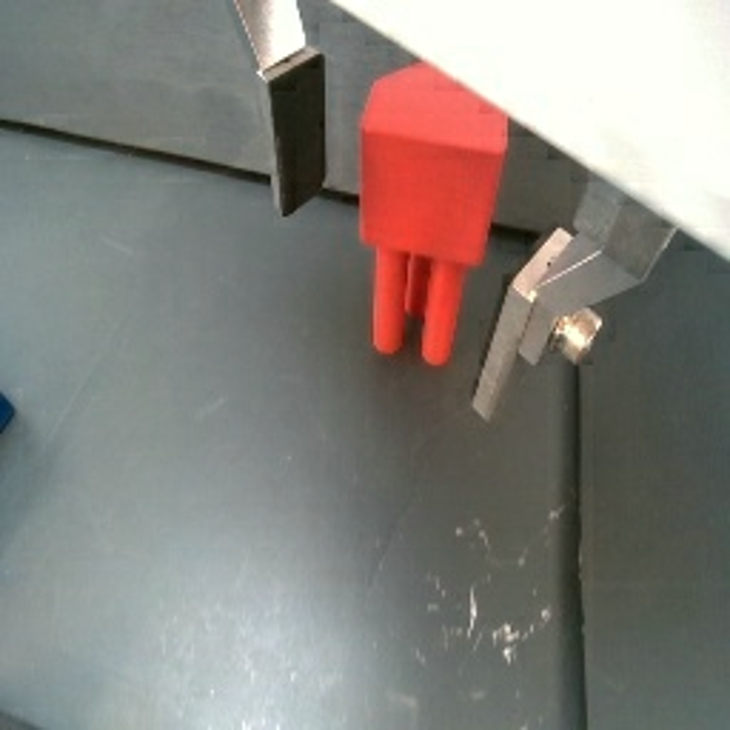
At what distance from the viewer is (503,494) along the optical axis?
20.3 cm

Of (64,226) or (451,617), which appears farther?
(64,226)

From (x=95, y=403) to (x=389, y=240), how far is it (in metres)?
0.16

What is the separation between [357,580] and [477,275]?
0.15 meters

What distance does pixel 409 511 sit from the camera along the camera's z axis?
19.9 centimetres

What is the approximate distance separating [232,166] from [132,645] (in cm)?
23.1

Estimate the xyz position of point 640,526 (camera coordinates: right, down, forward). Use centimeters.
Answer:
(10.8, 4.5, 16.9)

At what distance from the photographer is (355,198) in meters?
0.30

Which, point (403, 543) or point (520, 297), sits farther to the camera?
point (403, 543)

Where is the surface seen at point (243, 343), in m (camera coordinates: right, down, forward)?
(-0.062, -0.010, 0.245)

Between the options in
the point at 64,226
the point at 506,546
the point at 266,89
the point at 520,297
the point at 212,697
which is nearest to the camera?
the point at 520,297

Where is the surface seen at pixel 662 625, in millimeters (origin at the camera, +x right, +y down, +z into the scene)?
(104, 65, 149)

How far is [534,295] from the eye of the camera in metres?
0.11

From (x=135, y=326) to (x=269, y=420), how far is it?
95 mm

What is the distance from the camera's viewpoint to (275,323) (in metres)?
0.25

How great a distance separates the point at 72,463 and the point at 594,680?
23.2 cm

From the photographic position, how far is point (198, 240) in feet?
0.93

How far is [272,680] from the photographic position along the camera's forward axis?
0.17 metres

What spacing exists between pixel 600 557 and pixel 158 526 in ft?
0.61

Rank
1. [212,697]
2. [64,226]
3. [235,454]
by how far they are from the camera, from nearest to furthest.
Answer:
[212,697] → [235,454] → [64,226]

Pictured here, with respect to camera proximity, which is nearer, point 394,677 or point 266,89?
point 266,89

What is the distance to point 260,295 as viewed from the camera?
262 millimetres

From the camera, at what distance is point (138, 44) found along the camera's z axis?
30.9cm
